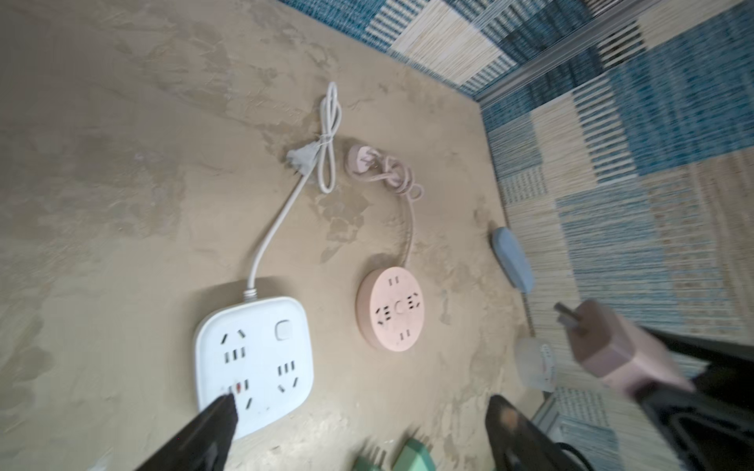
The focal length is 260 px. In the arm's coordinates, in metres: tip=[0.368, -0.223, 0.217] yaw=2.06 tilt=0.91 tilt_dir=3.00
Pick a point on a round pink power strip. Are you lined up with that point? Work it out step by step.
Round pink power strip: pixel (388, 298)
Where the gripper would land if lowered vertically: (235, 329)
Error right in the image ~ 0.182 m
Error up in the image ~ 0.021 m
Image right, in the arm's axes = (cos(yaw), sin(yaw)) = (cos(2.06), sin(2.06)) = (-0.470, 0.883)
Image up, in the arm's axes = (-sin(yaw), cos(yaw)) = (-0.883, -0.470)
Move = error right * image right + error up * image up = 0.182 * (-0.470, 0.883) + 0.021 * (-0.883, -0.470) = (-0.104, 0.151) m
Target = tip + move = (0.368, -0.223) + (-0.104, 0.151) = (0.264, -0.072) m
Distance to move = sqrt((-0.104)**2 + 0.151**2) = 0.183 m
Lined up (within 0.02 m)? 0.183 >= 0.02, so no
